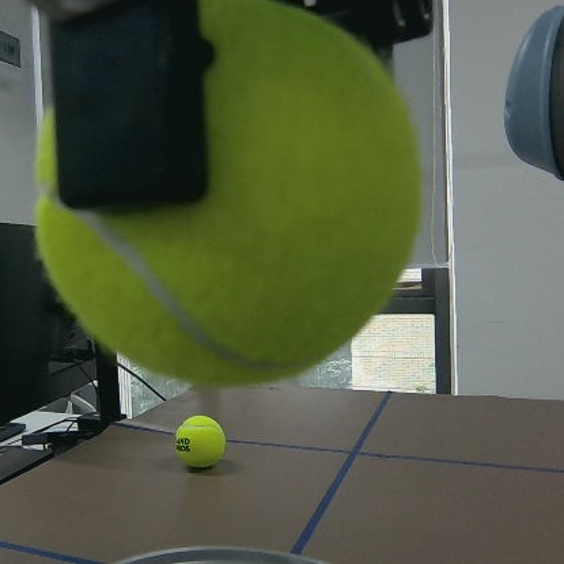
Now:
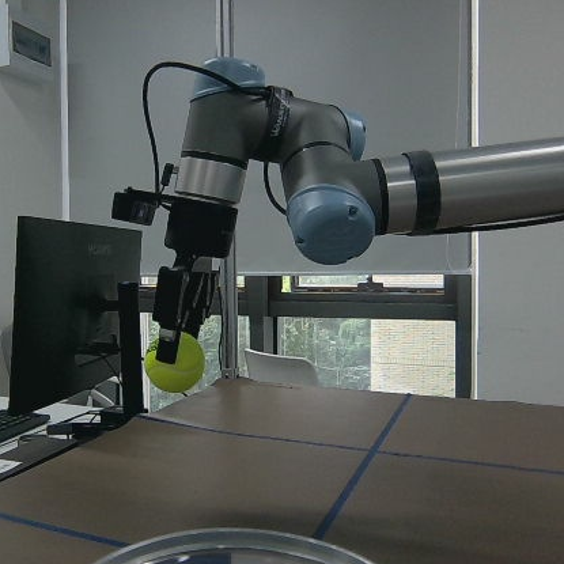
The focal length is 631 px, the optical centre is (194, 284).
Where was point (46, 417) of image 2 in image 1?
[22, 427]
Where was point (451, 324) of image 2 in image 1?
[430, 317]
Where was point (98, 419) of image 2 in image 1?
[75, 427]
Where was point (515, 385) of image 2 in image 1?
[494, 377]
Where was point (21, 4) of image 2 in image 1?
out of view
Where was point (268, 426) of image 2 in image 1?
[248, 429]
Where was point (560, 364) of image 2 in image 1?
[537, 355]
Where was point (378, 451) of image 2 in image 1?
[360, 453]
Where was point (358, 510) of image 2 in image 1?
[340, 517]
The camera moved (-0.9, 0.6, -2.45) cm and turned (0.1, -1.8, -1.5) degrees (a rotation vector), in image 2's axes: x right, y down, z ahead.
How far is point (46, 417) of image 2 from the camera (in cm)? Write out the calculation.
Same point in image 1: (22, 427)
Lens distortion: small
Corrected for the turn = (22, 427) rotated by (-0.1, 1.8, 1.5) degrees = (39, 423)
Disparity in x = 39 - 46 = -7 px, too small to triangulate
Estimated depth: about 144.6 cm
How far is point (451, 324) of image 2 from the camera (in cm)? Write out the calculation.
Same point in image 1: (430, 317)
Lens distortion: small
Corrected for the turn = (430, 317) rotated by (-0.1, 1.8, 1.5) degrees = (452, 325)
Disparity in x = 452 - 451 = 1 px, too small to triangulate
Estimated depth: about 258.5 cm
